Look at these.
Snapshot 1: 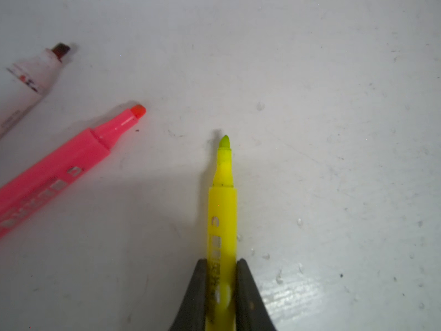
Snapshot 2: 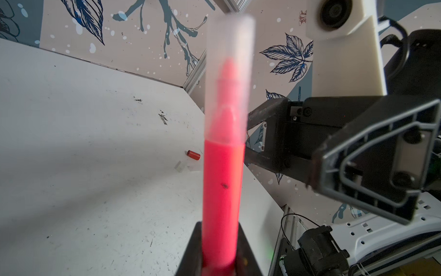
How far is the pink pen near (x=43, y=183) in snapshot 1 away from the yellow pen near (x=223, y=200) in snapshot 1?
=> 3.1 inches
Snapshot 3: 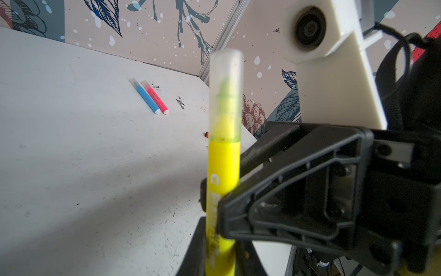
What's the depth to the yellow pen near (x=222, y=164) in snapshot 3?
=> 2.7 inches
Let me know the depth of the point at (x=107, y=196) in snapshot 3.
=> 8.8 inches
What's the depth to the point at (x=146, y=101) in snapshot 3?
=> 16.5 inches
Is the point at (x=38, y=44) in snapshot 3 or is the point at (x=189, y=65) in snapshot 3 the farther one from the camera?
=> the point at (x=189, y=65) in snapshot 3
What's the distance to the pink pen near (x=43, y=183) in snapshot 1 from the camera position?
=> 3.2 inches
